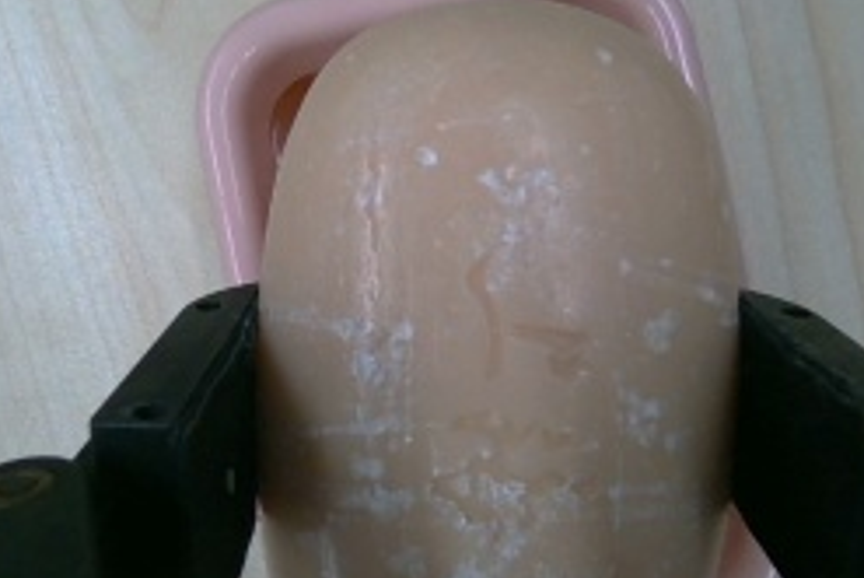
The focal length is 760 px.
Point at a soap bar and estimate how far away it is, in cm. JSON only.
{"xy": [494, 345], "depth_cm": 7.2}
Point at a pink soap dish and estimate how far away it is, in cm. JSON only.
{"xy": [271, 57], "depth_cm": 12.5}
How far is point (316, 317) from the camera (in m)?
0.08
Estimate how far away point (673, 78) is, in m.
0.08
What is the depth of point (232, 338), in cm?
8.1
